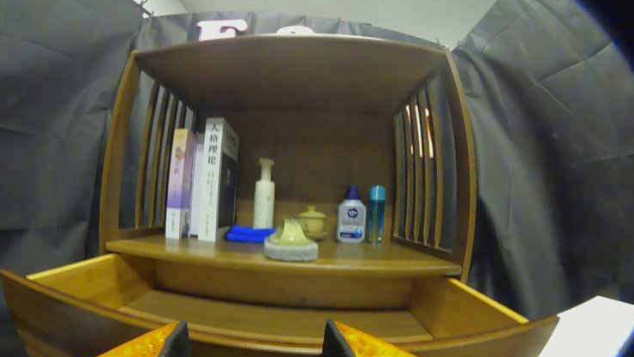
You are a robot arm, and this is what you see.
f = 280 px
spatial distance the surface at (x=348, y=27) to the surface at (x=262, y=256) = 1.70 m.
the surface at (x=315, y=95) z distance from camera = 0.64 m.
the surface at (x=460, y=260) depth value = 0.35 m.
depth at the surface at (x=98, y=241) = 0.71 m.
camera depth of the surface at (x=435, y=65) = 0.45 m.
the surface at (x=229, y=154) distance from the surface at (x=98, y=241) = 0.63 m.
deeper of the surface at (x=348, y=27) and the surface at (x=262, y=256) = The surface at (x=348, y=27).
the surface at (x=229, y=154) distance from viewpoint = 0.57 m.
